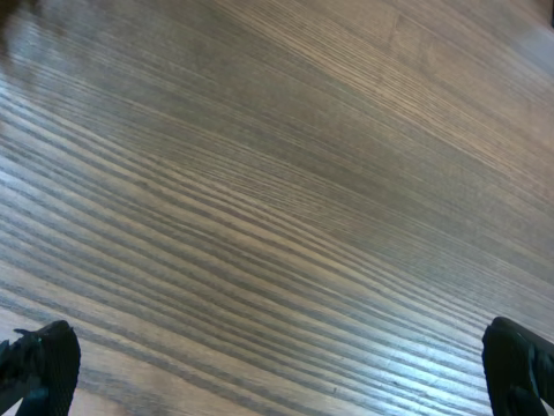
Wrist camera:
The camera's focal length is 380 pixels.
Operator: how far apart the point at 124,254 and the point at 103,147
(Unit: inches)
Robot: 2.5 inches
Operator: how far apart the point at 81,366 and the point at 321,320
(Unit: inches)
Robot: 6.7 inches
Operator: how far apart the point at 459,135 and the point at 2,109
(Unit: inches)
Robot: 13.0 inches
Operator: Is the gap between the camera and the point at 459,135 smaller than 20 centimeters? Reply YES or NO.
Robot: NO
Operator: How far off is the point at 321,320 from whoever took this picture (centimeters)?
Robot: 23.8 centimeters
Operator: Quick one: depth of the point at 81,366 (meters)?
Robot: 0.090 meters
